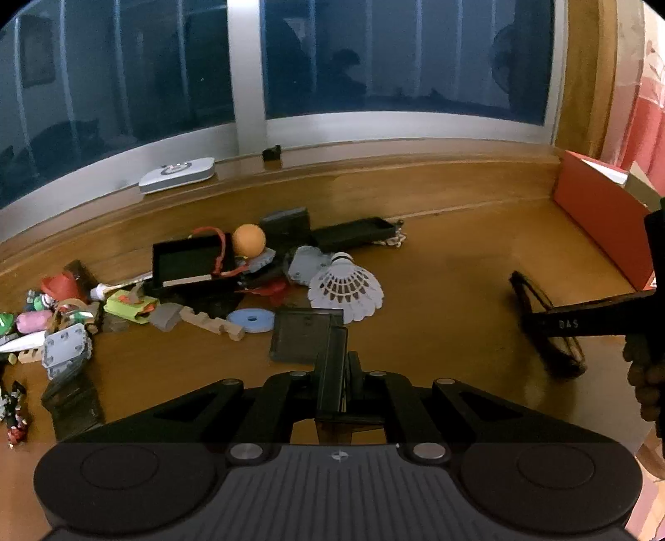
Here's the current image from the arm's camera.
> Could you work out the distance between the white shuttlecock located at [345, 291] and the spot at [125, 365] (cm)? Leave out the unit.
23
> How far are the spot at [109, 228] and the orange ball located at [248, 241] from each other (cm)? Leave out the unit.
18
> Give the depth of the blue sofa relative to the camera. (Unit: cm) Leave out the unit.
No blue sofa visible
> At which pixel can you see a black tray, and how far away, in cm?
[191, 266], 31 centimetres
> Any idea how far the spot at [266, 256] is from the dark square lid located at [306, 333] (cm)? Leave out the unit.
11
